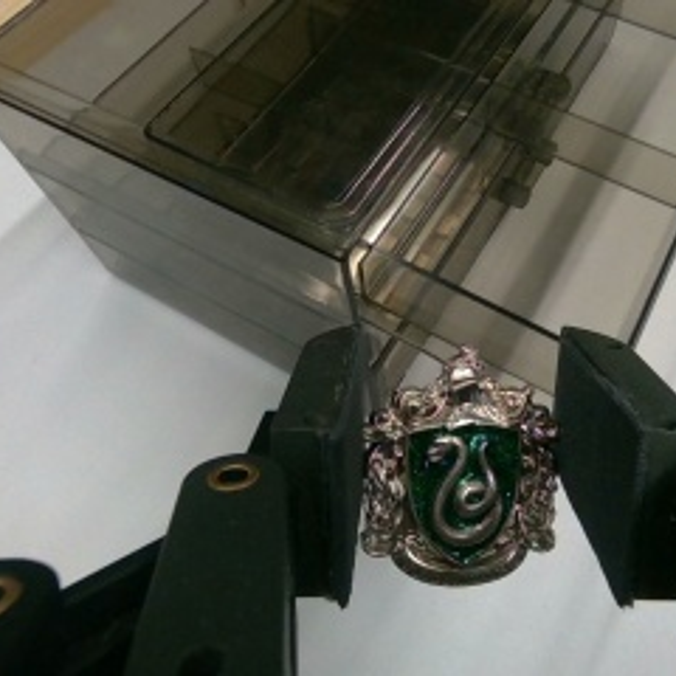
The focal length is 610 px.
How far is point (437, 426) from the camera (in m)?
0.084
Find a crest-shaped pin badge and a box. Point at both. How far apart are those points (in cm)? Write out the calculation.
Crest-shaped pin badge: at (460, 485), depth ≈ 8.5 cm
Box: at (415, 167), depth ≈ 15.0 cm
Offset in the image plane ≈ 6.3 cm
Depth offset = 15.0 - 8.5 = 6.5 cm
Total distance = √(offset in the image plane² + depth offset²) = √(6.3² + 6.5²) = 9.1 cm
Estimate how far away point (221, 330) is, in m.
0.239
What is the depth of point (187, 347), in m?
0.243
